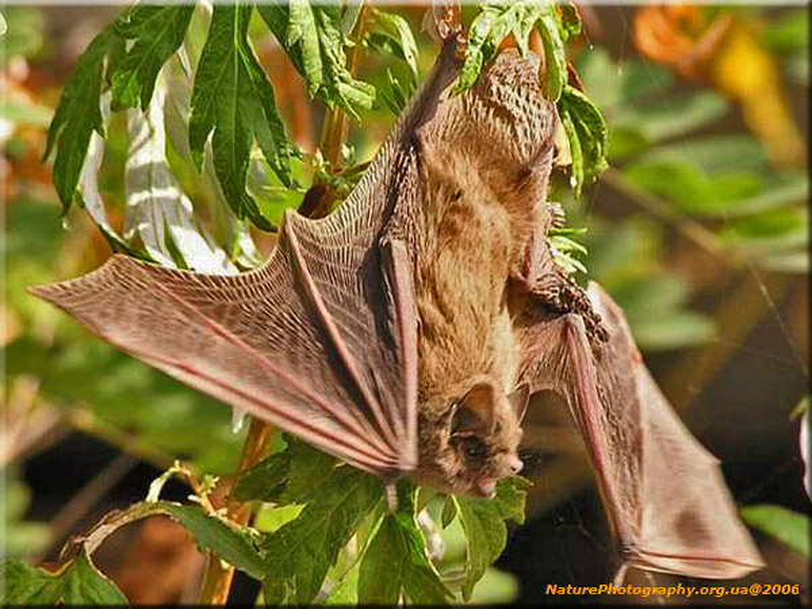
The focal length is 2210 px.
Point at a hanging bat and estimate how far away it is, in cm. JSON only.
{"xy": [428, 322], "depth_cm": 34.2}
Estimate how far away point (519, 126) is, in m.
0.353
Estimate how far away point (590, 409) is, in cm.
36.0
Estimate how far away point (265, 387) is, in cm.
32.7
